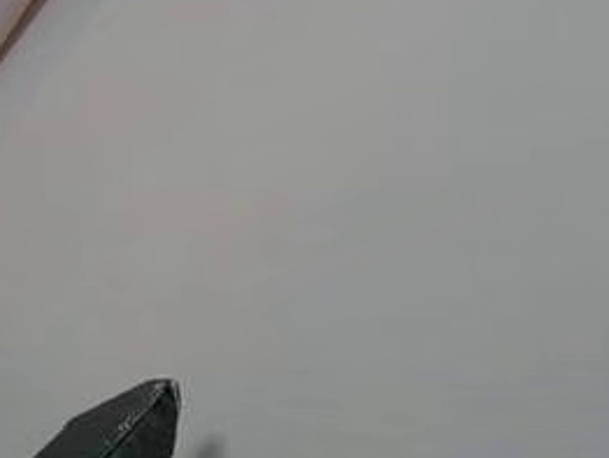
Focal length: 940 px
(1) So how far away from us is pixel (321, 456) in this picture (cm)? Answer in JSON.
Solution: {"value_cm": 12.5}
(2) Pixel (510, 363) or pixel (56, 82), which one's closer? Answer in JSON.
Solution: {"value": "pixel (510, 363)"}
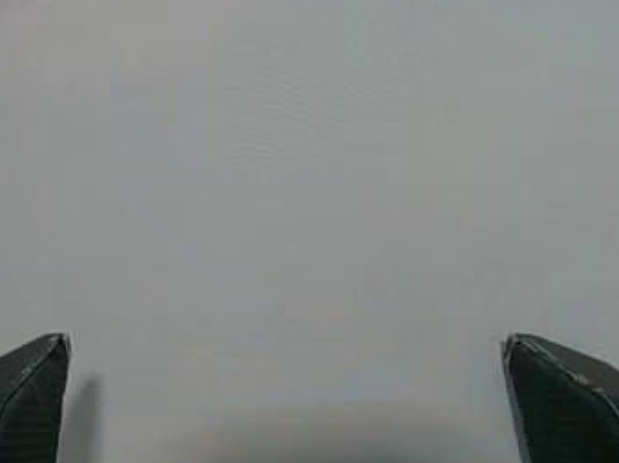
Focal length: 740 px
(3) So how far away from us is pixel (402, 376) in this picture (cm)? Answer in JSON.
Solution: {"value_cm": 11.7}
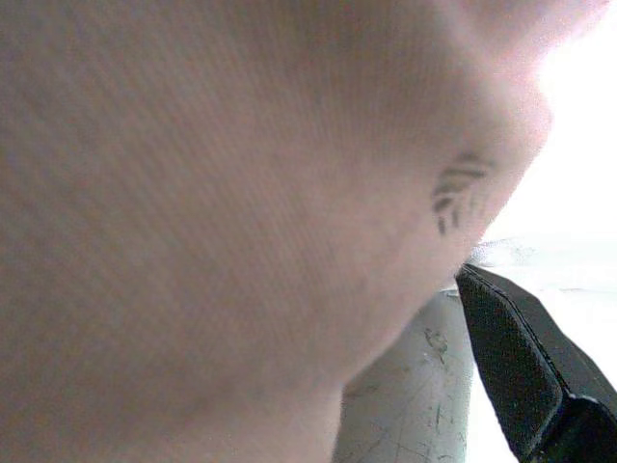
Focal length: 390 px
(4) So how far away from us is pixel (143, 218) in this picture (cm)? Answer in JSON.
Solution: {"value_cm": 6.8}
